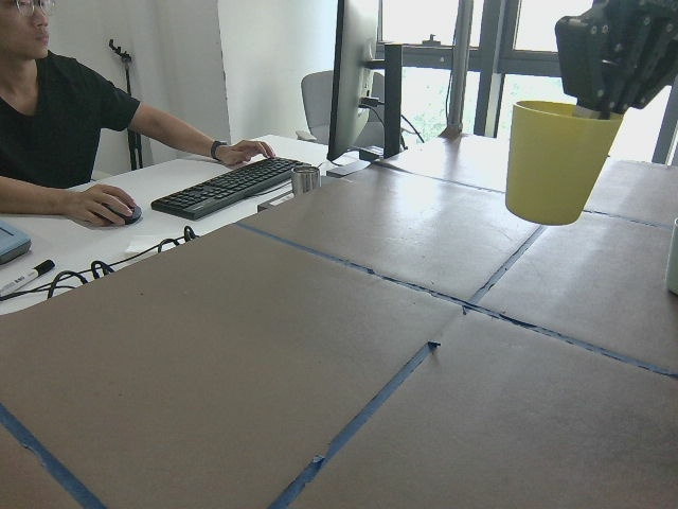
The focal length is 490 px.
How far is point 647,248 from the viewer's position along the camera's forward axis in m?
0.70

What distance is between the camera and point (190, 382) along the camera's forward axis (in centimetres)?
45.1

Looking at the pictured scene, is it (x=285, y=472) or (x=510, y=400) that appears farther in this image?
(x=510, y=400)

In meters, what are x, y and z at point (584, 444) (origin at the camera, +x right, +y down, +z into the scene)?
(0.191, 0.146, 0.384)

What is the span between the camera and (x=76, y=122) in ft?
4.24

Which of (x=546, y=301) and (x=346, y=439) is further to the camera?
(x=546, y=301)

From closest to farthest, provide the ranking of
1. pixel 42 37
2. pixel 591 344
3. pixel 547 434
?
1. pixel 547 434
2. pixel 591 344
3. pixel 42 37

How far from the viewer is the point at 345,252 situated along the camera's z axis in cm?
68.9

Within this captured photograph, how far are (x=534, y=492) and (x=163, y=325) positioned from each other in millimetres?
387

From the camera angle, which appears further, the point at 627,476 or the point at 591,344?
the point at 591,344

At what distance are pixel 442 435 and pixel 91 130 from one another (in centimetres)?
130.4

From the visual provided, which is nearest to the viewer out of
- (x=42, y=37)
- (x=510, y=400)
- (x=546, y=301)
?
(x=510, y=400)

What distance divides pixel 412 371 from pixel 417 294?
14.2cm

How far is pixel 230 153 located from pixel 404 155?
1.643ft

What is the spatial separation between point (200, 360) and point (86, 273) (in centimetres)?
43.3

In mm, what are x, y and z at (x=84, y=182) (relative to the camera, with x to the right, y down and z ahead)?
(-710, -207, 1370)

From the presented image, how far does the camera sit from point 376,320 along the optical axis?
53.9cm

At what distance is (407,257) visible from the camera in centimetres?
67.8

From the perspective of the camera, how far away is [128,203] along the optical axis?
3.323 feet

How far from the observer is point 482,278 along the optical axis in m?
0.62

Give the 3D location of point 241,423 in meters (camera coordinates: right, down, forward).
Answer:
(-0.081, 0.137, 0.406)

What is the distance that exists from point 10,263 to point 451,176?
82.9cm

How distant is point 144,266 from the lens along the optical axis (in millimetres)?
652
